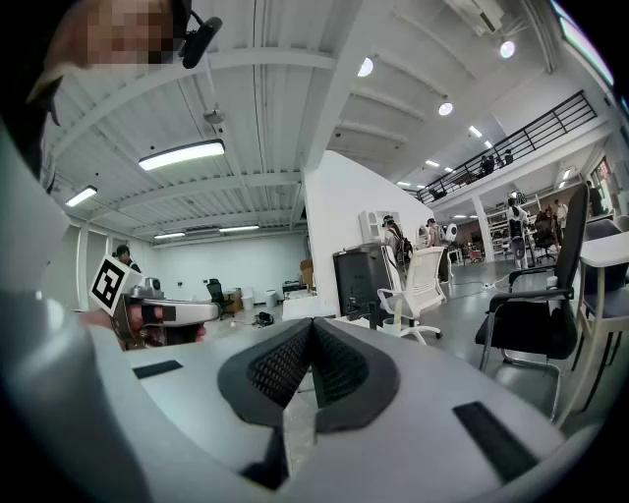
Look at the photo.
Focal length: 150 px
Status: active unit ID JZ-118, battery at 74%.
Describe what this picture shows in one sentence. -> A fisheye view over a gripper's dark textured jaws shows a large, bright indoor workspace with office chairs, a white partition wall, a railed upper level and several people.
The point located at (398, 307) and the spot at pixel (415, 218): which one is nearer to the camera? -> The point located at (398, 307).
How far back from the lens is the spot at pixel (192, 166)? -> ~5.8 feet.
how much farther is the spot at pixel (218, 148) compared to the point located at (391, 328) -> ~2.4 feet.
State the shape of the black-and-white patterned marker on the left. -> The marker is square.
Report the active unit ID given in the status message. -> The active unit ID is JZ-118.
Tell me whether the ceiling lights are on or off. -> The ceiling lights are on.
